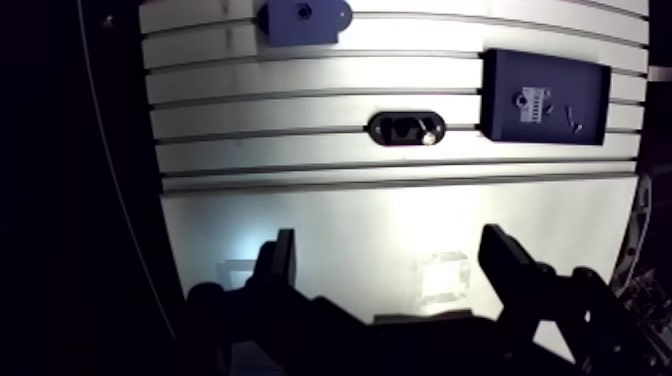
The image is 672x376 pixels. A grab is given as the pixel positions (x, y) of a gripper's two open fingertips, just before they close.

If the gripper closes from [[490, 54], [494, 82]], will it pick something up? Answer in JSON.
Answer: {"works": false, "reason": "too_narrow"}

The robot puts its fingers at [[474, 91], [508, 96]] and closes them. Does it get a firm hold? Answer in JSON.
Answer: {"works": true}

